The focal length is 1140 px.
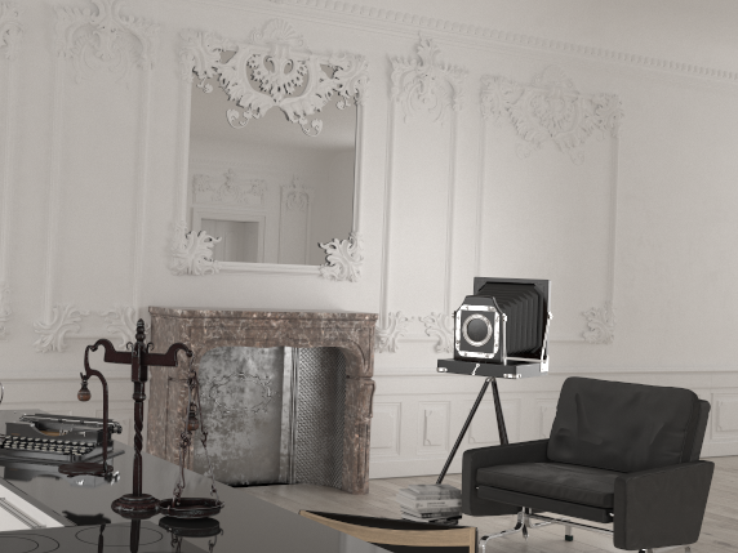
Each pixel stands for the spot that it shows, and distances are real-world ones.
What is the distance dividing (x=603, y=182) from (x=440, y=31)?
6.71ft

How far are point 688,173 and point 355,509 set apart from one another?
15.7ft

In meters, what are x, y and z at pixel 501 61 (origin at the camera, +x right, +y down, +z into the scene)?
(1.04, -1.70, 9.09)

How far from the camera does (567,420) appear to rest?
263 inches

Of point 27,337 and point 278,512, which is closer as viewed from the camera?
point 278,512

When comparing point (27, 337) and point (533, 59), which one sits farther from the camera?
point (533, 59)

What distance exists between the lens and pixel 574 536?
695 centimetres

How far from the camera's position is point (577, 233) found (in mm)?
9584

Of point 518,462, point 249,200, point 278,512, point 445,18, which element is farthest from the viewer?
point 445,18

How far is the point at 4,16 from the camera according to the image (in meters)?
6.81

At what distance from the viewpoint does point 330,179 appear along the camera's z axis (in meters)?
8.22

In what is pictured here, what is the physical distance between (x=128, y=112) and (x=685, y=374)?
5.61 metres

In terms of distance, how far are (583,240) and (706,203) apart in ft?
4.98

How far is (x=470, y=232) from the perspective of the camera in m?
8.95

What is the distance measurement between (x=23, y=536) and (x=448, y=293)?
6.48 metres

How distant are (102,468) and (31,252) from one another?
4.29 m

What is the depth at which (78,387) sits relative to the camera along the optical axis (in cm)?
716

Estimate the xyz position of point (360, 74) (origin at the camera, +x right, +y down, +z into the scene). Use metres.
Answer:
(-0.06, -1.48, 8.31)

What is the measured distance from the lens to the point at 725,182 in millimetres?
10586

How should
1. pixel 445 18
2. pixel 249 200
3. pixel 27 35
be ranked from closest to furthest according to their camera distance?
pixel 27 35, pixel 249 200, pixel 445 18

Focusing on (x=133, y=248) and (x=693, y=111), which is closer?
(x=133, y=248)

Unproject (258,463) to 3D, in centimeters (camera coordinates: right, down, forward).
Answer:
(-78, 132, 807)

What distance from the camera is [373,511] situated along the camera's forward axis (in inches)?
289
